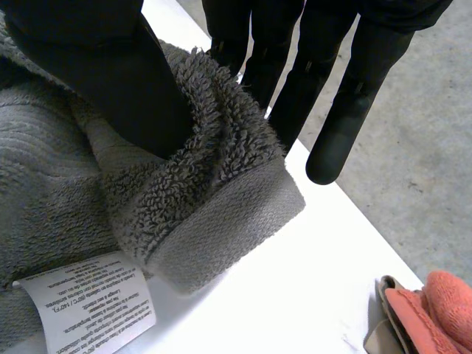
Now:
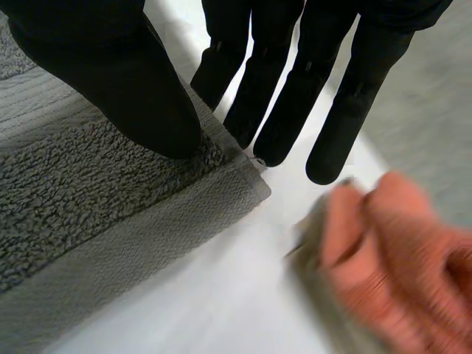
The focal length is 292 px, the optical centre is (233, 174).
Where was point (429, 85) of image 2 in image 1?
[427, 175]
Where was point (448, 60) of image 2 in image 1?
[440, 153]
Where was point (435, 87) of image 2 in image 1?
[433, 176]
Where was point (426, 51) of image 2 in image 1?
[420, 146]
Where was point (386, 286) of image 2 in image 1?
out of view
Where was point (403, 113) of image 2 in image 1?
[407, 201]
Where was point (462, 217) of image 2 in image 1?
out of view
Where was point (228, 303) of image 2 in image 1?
out of view
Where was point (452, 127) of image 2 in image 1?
[456, 213]
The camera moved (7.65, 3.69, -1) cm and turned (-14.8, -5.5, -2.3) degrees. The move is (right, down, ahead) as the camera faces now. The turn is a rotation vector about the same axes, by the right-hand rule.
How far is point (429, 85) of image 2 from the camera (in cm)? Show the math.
In image 1: (427, 175)
Lens distortion: small
With the camera's turn undone = (427, 175) rotated by (14.8, 5.5, 2.3) degrees = (479, 104)
Parallax in x = 479 − 429 = 50 px
Pixels from centre = 479 − 233 = 246 px
Depth = (focal length × move right − pixels from centre × move ahead) ÷ parallax = (292 × 7.65 − 246 × (-1)) ÷ 50 = (2233.8 − (-246)) ÷ 50 = 2479.8 ÷ 50 = 49.6 cm
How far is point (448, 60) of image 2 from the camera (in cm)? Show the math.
In image 1: (440, 153)
Lens distortion: small
With the camera's turn undone = (440, 153) rotated by (14.8, 5.5, 2.3) degrees = (501, 79)
Parallax in x = 501 − 448 = 53 px
Pixels from centre = 501 − 233 = 268 px
Depth = (focal length × move right − pixels from centre × move ahead) ÷ parallax = (292 × 7.65 − 268 × (-1)) ÷ 53 = (2233.8 − (-268)) ÷ 53 = 2501.8 ÷ 53 = 47.2 cm
